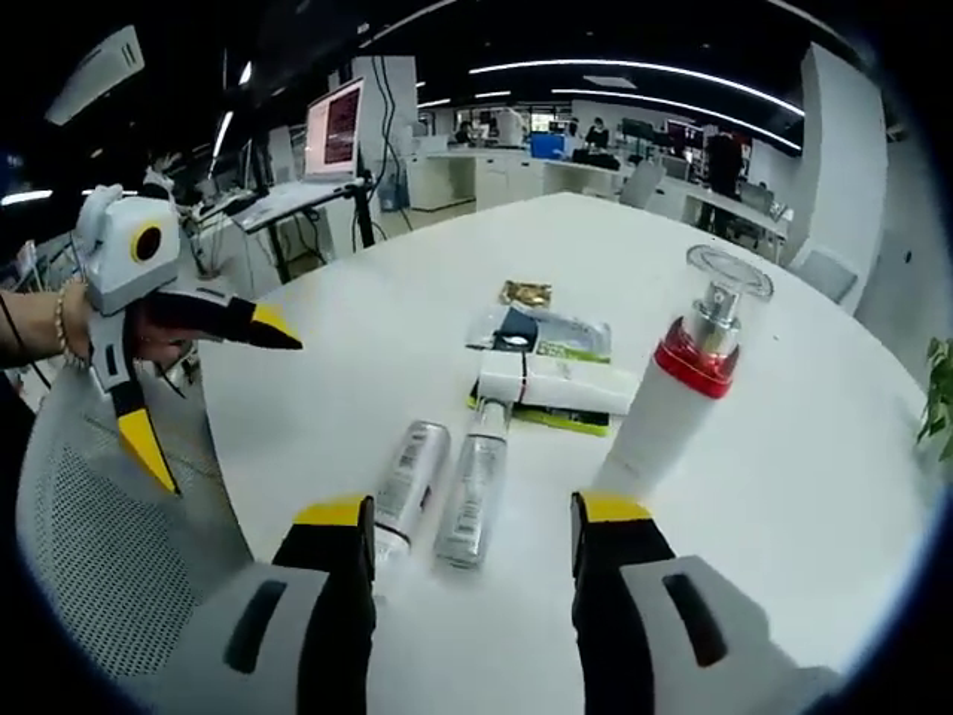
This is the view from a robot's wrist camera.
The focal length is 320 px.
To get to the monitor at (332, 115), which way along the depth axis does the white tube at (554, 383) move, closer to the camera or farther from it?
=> Farther.
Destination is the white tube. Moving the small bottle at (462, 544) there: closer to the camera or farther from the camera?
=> Farther.
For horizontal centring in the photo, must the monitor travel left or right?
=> Right.
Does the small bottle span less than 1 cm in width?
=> No.
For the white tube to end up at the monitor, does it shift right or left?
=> Left.
